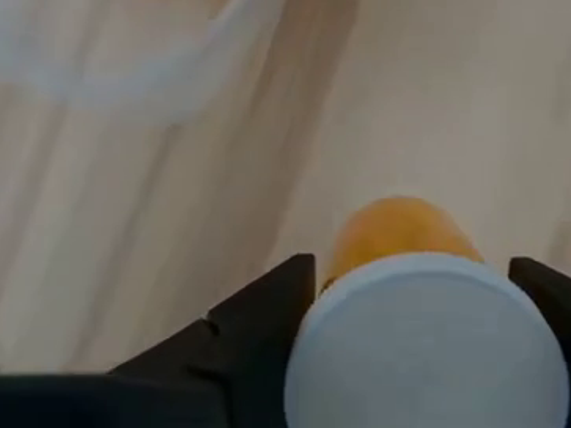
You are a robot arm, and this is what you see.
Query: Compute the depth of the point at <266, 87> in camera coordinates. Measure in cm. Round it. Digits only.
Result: 21
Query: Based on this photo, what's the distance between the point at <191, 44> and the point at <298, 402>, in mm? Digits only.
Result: 168
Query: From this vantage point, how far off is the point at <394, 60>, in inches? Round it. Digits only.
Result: 8
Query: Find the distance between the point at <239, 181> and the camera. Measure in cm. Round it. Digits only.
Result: 21
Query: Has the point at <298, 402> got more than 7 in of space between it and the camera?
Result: no
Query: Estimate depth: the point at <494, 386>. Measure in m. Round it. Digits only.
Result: 0.07
